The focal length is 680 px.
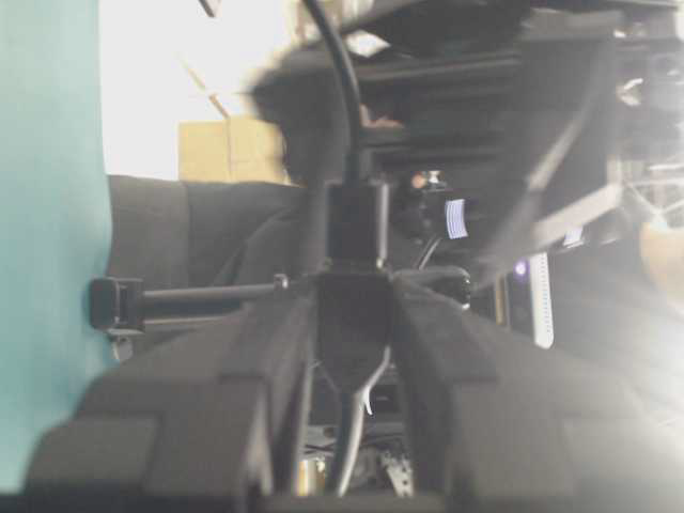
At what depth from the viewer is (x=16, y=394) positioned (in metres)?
0.338

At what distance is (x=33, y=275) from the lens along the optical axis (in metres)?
0.370

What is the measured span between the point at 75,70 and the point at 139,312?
174 millimetres

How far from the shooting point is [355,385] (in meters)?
0.160

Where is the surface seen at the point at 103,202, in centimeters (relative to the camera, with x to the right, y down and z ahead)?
(-16.3, -3.6, 48.7)

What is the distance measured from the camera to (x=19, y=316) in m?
0.351

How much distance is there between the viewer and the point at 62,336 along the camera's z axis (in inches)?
15.89

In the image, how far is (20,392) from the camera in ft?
1.127

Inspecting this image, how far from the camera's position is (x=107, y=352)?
0.483 m

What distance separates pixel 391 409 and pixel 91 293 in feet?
0.721

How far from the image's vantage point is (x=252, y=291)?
52.8cm

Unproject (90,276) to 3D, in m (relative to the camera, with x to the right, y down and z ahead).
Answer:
(-0.161, 0.016, 0.457)

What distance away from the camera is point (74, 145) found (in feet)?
1.430

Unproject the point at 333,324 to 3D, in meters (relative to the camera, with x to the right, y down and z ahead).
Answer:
(0.001, 0.017, 0.157)

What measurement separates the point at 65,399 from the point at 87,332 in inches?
2.26
